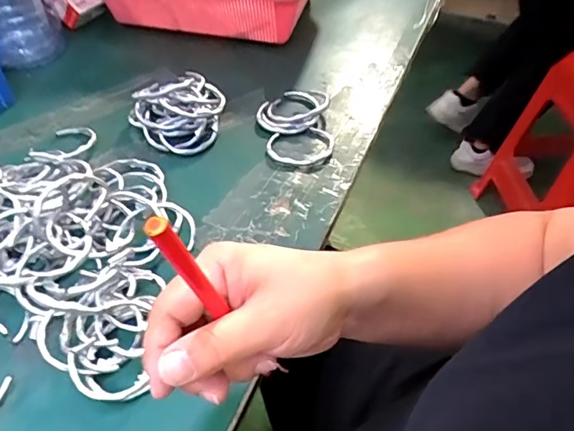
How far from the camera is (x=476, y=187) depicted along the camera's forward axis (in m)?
1.510

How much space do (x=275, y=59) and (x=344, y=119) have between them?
0.152 m

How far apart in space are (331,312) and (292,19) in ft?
1.337

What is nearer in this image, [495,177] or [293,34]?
[293,34]

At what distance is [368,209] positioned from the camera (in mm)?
1702

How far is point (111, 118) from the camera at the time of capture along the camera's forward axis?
50.2 cm

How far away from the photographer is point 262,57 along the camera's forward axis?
0.621 metres

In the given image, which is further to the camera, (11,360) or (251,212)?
(251,212)

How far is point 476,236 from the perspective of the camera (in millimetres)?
339

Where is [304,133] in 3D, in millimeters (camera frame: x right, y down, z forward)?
(18, -85, 500)

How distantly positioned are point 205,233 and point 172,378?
0.211 m

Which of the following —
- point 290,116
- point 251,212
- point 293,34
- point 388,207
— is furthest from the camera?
point 388,207

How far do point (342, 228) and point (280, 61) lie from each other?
0.835 meters

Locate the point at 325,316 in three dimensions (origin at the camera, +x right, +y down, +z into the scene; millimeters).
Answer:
(19, 50, 239)

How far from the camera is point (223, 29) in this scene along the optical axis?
0.603 m

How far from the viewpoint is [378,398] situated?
1.462 feet

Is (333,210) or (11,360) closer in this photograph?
(11,360)

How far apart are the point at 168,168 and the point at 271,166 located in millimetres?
99

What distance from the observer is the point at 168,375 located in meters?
0.215

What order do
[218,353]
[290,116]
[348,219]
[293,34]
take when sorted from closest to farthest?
[218,353], [290,116], [293,34], [348,219]

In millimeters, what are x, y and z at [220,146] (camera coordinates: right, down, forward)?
(-67, -70, 490)

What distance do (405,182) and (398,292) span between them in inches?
55.01

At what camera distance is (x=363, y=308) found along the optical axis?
26.2 cm
